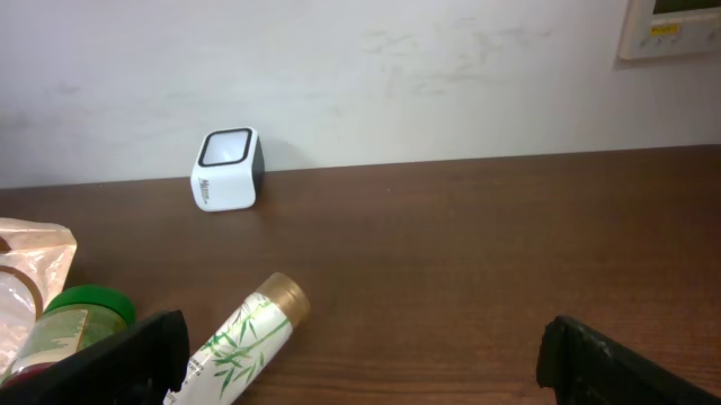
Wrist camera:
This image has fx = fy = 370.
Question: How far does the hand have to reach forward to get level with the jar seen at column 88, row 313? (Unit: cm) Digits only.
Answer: 14.6

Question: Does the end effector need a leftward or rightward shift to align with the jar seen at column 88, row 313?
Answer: left

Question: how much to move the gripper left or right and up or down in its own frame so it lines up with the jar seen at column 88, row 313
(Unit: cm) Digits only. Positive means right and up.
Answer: [-20.9, -12.4]

